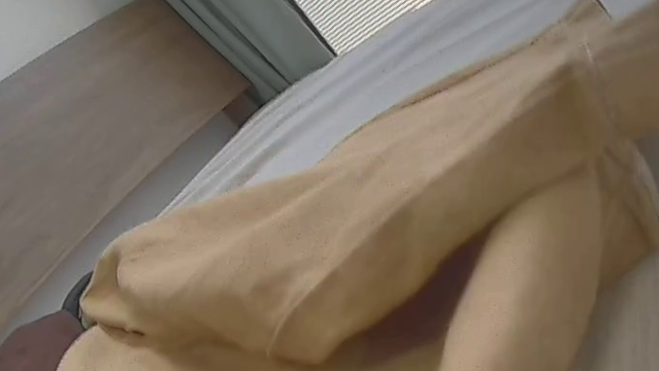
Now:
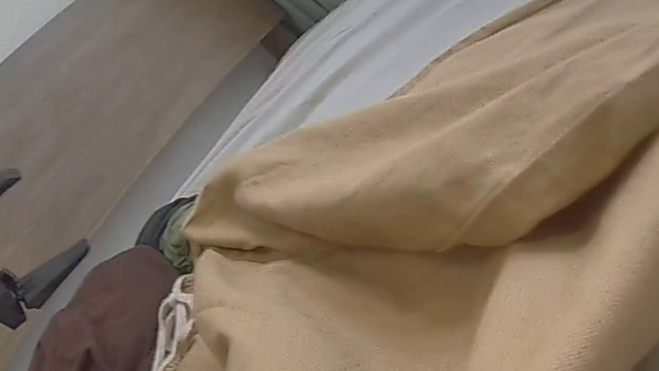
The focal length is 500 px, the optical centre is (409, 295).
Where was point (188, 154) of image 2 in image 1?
[133, 219]
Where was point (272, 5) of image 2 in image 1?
[237, 75]
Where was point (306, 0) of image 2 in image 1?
[270, 72]
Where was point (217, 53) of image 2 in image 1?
[176, 119]
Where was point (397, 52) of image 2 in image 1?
[325, 130]
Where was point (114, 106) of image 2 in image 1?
[67, 163]
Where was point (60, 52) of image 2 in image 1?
[20, 105]
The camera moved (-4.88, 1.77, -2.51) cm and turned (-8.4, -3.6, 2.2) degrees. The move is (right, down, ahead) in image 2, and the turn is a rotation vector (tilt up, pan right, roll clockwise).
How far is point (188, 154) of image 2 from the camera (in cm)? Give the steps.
In image 1: (133, 219)
Lens distortion: too large to triangulate
Depth by eye ≈ 108.4 cm
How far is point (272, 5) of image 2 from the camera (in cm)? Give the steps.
In image 1: (237, 75)
Lens distortion: too large to triangulate
Depth by eye ≈ 126.1 cm
